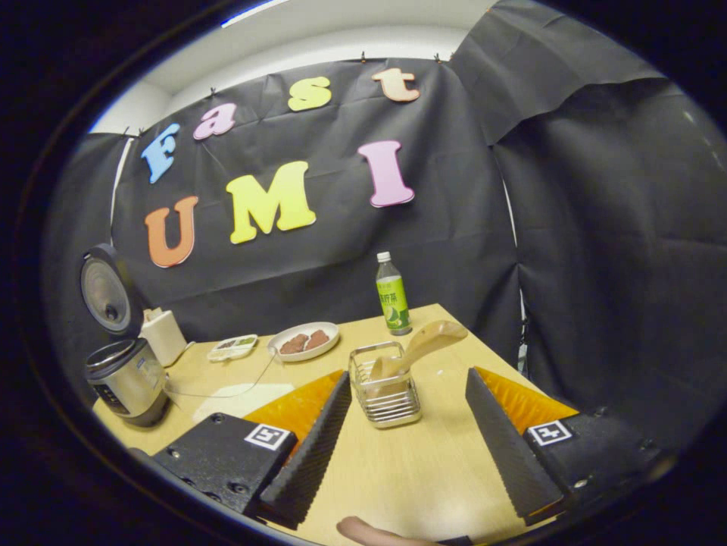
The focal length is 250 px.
Question: Who's farther from the camera here, the bottle at (392, 294) or the tabletop at (402, 462)?
[1] the tabletop
[2] the bottle
Answer: 2

Question: How far off is the point at (349, 275) from the tabletop at (402, 462)?
[1] 729 mm
[2] 356 mm
Answer: 1

Question: Which object has the greater depth, the point at (471, 235) or the chopstick holder at (385, 394)?
[1] the point at (471, 235)
[2] the chopstick holder at (385, 394)
Answer: 1

Question: The point at (602, 228) is it farther from camera than the point at (460, 189)?
[1] Yes
[2] No
Answer: 2

Question: How far apart are the bottle at (392, 294) and the point at (460, 189) in real space, point to point?
[1] 945 mm
[2] 575 mm
Answer: 2

Question: Looking at this photo, what's the depth of the point at (405, 249)?
[1] 404 mm
[2] 857 mm
Answer: 2

